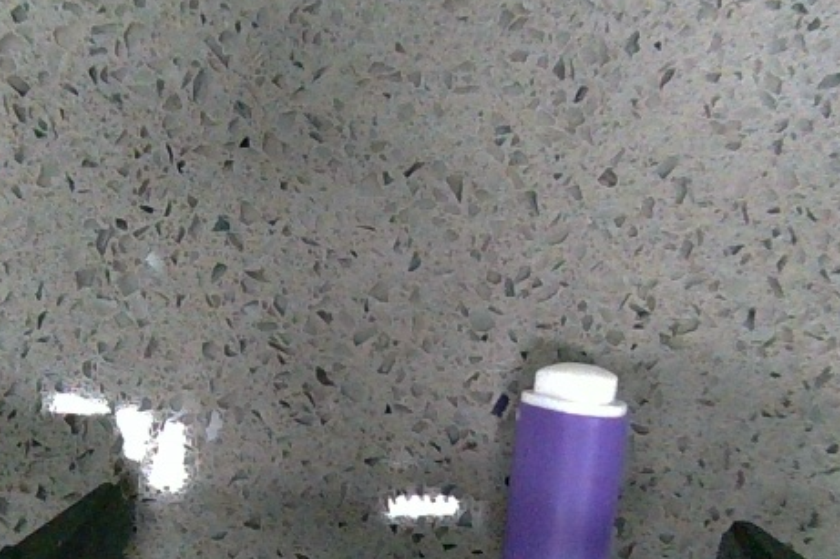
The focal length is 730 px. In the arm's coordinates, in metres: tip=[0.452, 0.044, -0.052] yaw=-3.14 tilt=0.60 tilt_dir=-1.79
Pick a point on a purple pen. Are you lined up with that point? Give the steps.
Purple pen: pixel (571, 421)
Where the gripper would land if it went straight down: (416, 520)
Offset right in the picture ≈ 0.017 m
Offset up in the picture ≈ 0.014 m
Picture right, in the arm's axes = (cos(yaw), sin(yaw)) = (cos(-3.14), sin(-3.14)) = (-1.000, -0.002)
Picture up, in the arm's axes = (-sin(yaw), cos(yaw)) = (0.002, -1.000)
Move = offset right × picture right + offset up × picture up = 0.017 × (-1.000, -0.002) + 0.014 × (0.002, -1.000) = (-0.017, -0.014) m
New position = tip + move = (0.452, 0.044) + (-0.017, -0.014) = (0.435, 0.030) m
Length of the move = √((-0.017)² + (-0.014)²) = 0.022 m
Lined up (within 0.02 m)? 0.022 ≥ 0.02, so no
